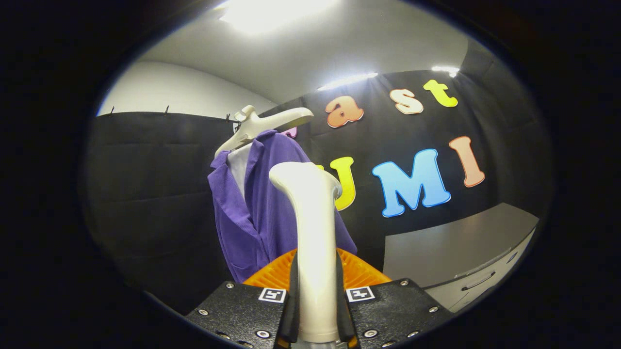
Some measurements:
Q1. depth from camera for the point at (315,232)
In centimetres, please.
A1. 11.7 centimetres.

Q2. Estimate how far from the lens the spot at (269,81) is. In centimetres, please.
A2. 202.5 centimetres.

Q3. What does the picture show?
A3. A gripper holds a cream-white object in front of a purple garment on a hanger, with colourful letters on a black backdrop behind.

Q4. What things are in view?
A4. Purple garment, hanger, cream-white object, colourful letters, grey cabinet, gripper

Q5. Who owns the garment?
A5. Can't tell from the photo

